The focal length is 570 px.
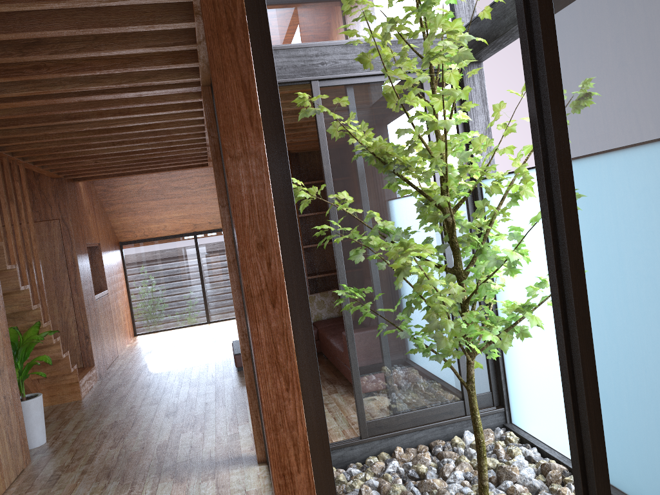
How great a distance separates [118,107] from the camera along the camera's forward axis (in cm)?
359

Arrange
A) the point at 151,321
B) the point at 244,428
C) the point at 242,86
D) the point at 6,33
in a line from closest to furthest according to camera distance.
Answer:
the point at 242,86 < the point at 6,33 < the point at 244,428 < the point at 151,321

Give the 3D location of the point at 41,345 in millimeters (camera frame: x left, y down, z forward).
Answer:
(2613, 828, 5015)

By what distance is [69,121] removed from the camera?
12.4ft

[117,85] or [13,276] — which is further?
[13,276]

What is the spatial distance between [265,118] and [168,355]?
6.44 metres

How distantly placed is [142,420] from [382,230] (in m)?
3.03

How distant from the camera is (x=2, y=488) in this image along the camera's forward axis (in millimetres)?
3570

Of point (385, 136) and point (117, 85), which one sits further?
point (385, 136)

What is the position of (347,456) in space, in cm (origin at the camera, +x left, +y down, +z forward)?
(-5, 129, 360)

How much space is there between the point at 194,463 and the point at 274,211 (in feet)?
9.13

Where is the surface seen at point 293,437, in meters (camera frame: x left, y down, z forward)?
(0.11, 0.46, 1.41)

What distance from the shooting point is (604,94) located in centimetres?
162

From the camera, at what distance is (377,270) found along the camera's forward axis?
3644mm

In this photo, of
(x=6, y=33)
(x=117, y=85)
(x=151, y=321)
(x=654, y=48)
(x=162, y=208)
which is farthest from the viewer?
(x=151, y=321)

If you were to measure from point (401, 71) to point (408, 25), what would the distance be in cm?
145

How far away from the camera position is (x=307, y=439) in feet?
4.65

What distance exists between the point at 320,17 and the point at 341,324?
3.33m

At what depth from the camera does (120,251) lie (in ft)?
30.4

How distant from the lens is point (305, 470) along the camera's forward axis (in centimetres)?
142

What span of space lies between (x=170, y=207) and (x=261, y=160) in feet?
25.6

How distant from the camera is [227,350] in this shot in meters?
7.08

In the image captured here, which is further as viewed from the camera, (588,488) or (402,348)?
(402,348)
